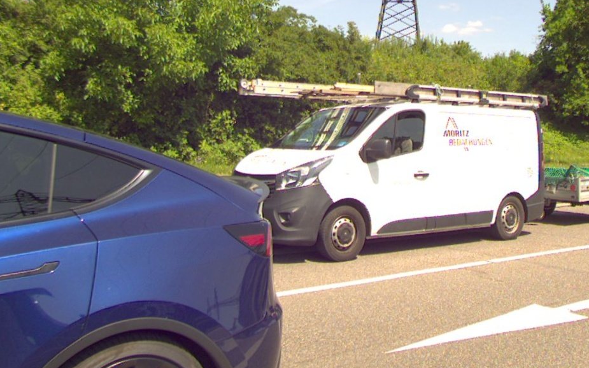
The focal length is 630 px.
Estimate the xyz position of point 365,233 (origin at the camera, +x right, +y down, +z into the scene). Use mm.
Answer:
(868, 576, 7711)

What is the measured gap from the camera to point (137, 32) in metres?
17.9

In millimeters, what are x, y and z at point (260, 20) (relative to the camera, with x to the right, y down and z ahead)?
(-1112, -5126, 20314)

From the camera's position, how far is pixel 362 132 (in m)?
7.63

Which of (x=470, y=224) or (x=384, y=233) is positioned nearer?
(x=384, y=233)

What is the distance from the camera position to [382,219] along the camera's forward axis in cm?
785

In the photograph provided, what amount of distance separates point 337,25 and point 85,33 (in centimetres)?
1196

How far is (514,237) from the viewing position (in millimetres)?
9257

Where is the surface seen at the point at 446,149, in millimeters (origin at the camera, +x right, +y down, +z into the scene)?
(2049, -448, 8420)

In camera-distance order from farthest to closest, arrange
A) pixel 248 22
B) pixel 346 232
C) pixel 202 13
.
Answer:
pixel 248 22, pixel 202 13, pixel 346 232

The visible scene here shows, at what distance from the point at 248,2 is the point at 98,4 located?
16.1 ft

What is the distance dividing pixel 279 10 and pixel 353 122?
15602 mm

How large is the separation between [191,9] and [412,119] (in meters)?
12.6

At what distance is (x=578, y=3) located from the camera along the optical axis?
19.9m

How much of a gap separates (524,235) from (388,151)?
3.21 metres

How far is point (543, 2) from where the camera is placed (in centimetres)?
3589

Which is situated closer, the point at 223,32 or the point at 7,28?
the point at 223,32

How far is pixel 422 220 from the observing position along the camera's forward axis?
26.8 feet

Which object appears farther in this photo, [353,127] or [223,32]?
[223,32]

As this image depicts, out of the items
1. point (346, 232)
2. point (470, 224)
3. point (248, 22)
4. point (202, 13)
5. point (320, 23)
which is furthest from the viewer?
point (320, 23)

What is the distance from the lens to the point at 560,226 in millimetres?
10473

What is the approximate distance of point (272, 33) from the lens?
23.0 m

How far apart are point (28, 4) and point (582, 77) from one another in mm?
27991
